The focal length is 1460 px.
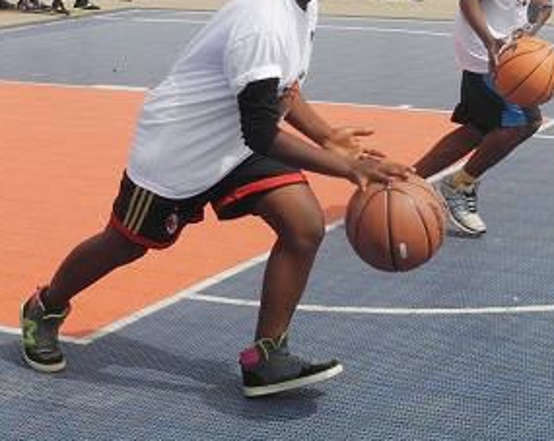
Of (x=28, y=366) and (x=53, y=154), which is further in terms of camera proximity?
(x=53, y=154)

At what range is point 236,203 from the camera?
5.28 m

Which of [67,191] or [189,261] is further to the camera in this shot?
[67,191]

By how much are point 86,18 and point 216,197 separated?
13171 mm

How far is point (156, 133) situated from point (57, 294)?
0.77 metres

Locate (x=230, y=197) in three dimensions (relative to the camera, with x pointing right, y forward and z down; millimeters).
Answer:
(-169, 5272, -85)

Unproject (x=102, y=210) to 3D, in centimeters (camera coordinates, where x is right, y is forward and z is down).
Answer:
(-99, 824, -5)

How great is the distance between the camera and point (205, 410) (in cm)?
520

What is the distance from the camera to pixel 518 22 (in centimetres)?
784

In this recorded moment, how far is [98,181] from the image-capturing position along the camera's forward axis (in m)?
8.98

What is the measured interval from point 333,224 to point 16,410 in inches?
124

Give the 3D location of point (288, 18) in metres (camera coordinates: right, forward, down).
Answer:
(0.04, 5.07, -0.70)

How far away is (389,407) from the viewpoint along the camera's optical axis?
5.22m

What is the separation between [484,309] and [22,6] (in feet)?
44.9

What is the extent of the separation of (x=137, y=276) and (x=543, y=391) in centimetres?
224

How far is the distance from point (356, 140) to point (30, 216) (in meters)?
3.40

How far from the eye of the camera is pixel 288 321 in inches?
207

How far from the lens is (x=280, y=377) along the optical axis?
5218 mm

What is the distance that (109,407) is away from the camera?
17.1 feet

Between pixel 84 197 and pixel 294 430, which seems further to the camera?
pixel 84 197

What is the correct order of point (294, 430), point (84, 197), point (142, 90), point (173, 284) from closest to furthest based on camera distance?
point (294, 430) → point (173, 284) → point (84, 197) → point (142, 90)

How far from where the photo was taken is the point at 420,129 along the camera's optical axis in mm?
10819

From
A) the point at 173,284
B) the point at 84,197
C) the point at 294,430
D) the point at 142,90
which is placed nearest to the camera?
the point at 294,430
